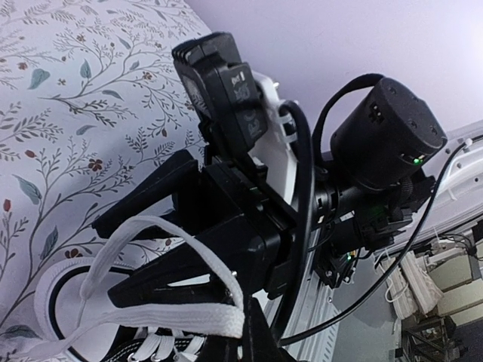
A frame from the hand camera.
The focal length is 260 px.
The gap from the gripper tips to the shoe at pixel (87, 329) is around 9.1 cm.
